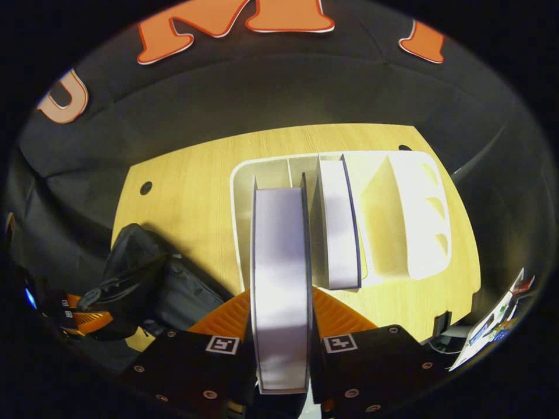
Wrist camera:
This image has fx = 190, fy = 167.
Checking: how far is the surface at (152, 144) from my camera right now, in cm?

47 centimetres

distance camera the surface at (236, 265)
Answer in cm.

38 centimetres

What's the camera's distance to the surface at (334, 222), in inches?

7 inches

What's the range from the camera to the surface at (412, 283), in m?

0.31 metres

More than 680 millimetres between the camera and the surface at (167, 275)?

nope

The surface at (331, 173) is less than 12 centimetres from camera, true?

nope

